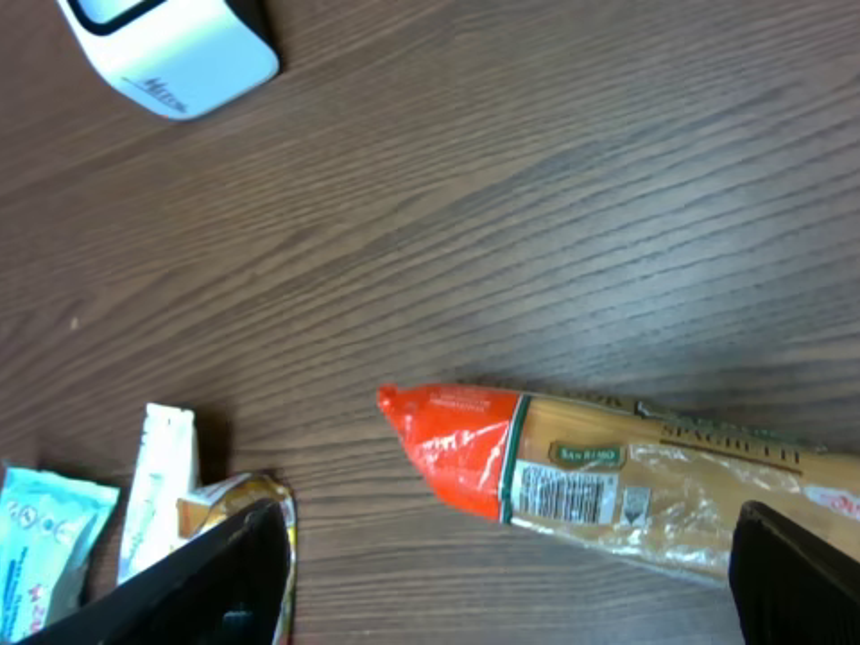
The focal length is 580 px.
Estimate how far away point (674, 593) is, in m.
0.28
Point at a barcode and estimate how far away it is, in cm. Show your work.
Pixel: (561, 495)
Edge pixels: (513, 487), (613, 501)
Size in pixels = √((613 - 513)² + (501 - 487)²) = 101 px
Physical size ≈ 4.2 cm
Distance from the camera = focal length × physical size / size in pixels = 580 × 4.2 / 101 = 24.1 cm
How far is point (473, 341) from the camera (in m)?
0.32
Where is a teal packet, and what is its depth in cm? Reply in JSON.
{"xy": [52, 509], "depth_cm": 35.9}
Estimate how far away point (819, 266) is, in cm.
26.9
